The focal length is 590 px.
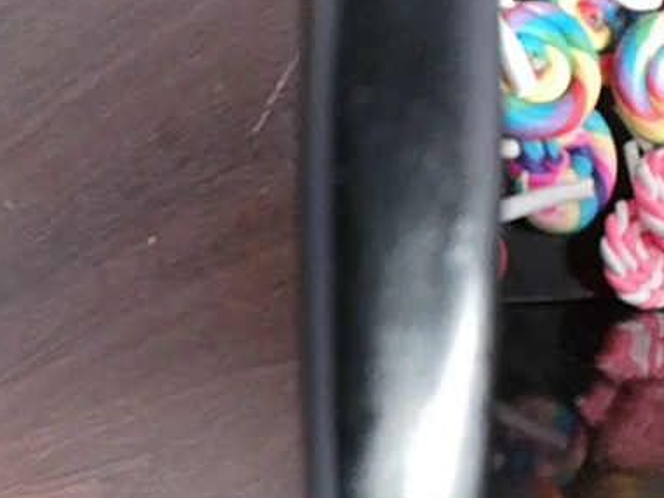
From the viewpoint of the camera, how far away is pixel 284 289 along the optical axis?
141 mm

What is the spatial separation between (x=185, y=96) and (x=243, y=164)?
23 millimetres

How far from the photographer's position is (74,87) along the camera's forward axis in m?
0.14

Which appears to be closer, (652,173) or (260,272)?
(652,173)

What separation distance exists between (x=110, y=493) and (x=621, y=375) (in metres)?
0.14

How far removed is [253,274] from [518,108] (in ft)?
0.25

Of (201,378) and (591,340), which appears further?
(201,378)

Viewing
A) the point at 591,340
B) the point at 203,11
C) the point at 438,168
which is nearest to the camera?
the point at 438,168

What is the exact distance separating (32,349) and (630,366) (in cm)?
14.8

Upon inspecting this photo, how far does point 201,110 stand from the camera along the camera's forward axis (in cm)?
13.9

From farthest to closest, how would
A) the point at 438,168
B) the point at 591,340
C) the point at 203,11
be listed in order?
the point at 203,11 > the point at 591,340 > the point at 438,168

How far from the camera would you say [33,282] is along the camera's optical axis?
0.482 ft

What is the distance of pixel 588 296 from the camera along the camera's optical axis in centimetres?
11.9

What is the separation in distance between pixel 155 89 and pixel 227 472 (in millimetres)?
101

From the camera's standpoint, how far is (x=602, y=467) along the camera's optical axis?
53 millimetres

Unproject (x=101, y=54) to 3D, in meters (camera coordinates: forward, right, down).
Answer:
(0.140, -0.060, -0.051)

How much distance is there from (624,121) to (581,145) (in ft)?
0.04

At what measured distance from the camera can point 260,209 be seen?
14.0cm

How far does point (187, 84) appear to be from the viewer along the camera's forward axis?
139 mm

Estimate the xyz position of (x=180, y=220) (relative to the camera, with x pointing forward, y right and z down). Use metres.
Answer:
(0.142, -0.037, -0.007)

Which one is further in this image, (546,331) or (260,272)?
(260,272)

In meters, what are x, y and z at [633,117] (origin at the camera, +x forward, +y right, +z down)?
(0.097, 0.055, -0.026)

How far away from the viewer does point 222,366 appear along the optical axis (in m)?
0.14
